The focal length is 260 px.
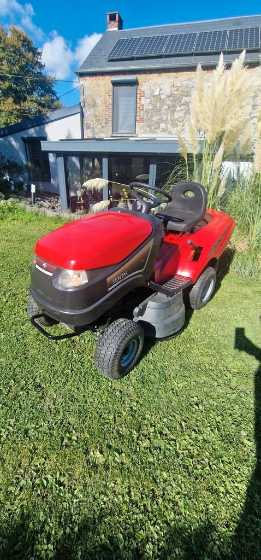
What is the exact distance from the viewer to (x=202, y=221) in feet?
10.2

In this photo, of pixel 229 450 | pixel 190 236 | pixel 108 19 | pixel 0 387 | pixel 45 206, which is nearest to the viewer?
pixel 229 450

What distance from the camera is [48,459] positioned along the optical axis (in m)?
1.44

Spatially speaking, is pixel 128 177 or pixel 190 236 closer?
pixel 190 236

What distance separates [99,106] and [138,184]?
8.43 metres

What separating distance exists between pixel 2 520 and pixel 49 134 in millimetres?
10595

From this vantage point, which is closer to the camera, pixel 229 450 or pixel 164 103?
pixel 229 450

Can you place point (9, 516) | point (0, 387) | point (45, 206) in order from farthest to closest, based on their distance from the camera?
point (45, 206), point (0, 387), point (9, 516)

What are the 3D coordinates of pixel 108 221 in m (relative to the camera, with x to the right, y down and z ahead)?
(-0.16, -0.43, 1.93)

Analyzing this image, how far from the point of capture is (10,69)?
63.6ft

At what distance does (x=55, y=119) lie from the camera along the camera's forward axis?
9.22 m

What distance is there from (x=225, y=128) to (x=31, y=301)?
3345 mm

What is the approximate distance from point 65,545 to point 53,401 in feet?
2.52

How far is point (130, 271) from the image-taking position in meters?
1.82

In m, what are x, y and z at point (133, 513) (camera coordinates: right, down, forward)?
(0.01, 1.11, 1.24)

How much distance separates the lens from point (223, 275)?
395 centimetres

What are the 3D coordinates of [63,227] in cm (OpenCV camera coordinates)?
(-49, -39, 192)

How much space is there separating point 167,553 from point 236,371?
4.31ft

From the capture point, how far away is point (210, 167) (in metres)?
3.88

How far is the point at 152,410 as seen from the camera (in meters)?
1.76

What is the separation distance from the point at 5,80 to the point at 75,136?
1437cm

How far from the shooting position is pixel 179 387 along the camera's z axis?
1.95 meters

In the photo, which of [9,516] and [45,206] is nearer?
[9,516]
